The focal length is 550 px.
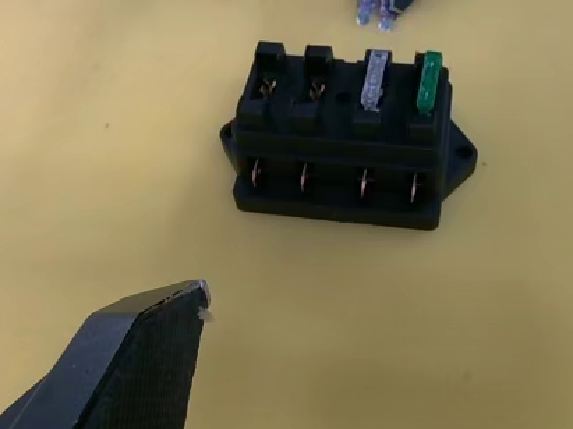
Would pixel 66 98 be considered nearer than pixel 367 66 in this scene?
No

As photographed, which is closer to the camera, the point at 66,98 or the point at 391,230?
the point at 391,230

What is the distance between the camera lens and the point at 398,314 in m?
0.144

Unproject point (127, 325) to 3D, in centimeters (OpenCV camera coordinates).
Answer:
(-2.1, 1.5, 7.5)

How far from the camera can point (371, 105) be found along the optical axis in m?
0.148

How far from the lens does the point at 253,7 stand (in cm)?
22.8

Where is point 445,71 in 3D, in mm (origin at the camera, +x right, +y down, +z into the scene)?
(46, -41, 158)

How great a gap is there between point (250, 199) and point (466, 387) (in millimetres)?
81

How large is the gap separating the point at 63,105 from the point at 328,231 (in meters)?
0.110

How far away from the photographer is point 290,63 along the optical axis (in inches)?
6.68

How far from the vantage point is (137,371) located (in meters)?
0.073

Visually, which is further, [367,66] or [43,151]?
[43,151]

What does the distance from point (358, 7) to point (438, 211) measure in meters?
0.102

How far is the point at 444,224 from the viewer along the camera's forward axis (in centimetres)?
15.9

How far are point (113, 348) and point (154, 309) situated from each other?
1.2 centimetres

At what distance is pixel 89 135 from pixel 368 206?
3.97 inches

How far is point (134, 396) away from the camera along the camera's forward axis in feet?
0.234

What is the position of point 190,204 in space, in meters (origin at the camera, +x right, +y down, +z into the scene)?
(-0.030, -0.003, 0.176)

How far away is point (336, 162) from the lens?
0.505 feet

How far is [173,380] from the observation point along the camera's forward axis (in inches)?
3.39

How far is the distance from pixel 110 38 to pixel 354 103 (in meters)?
0.118

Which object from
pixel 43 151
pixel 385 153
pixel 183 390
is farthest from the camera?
pixel 43 151

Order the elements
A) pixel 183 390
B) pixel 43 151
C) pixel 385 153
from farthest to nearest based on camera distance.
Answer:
pixel 43 151
pixel 385 153
pixel 183 390
